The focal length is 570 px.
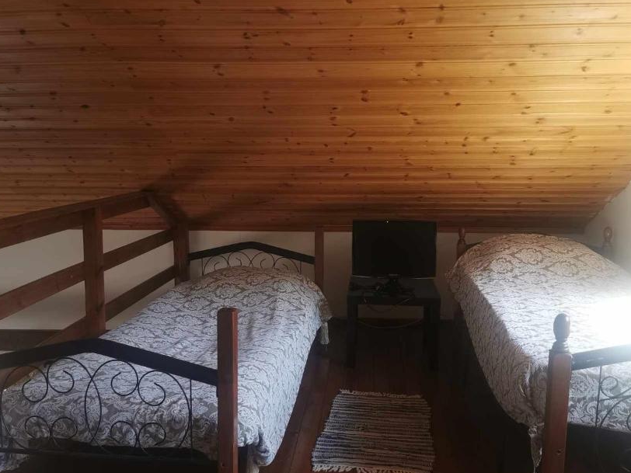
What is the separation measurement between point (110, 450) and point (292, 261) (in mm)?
2705

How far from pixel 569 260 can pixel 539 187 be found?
23.3 inches

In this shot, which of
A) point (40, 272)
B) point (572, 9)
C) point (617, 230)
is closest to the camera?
point (572, 9)

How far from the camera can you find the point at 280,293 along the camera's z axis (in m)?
3.62

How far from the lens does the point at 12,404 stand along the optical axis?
233 cm

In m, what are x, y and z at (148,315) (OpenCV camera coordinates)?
(-0.96, 0.46, 3.35)

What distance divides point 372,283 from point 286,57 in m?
1.95

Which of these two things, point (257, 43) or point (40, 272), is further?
point (40, 272)

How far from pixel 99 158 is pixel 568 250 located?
3.20 meters

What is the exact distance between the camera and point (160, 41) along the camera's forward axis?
2.79 metres

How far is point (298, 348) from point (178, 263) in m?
1.98

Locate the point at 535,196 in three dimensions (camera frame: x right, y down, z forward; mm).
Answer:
(1614, -297, 4132)

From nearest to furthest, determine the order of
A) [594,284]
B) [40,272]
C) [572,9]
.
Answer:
[572,9], [594,284], [40,272]

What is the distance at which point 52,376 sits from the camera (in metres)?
2.58

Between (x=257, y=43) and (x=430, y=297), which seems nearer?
(x=257, y=43)

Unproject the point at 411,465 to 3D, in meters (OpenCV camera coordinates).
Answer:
(0.45, 1.08, 2.67)

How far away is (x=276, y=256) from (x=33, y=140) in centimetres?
204

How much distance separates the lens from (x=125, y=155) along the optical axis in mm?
3800

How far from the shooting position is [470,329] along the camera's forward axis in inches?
132

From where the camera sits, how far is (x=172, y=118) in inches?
133

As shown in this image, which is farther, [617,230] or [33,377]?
[617,230]

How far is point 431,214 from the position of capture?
448cm

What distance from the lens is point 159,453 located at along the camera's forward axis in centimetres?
224
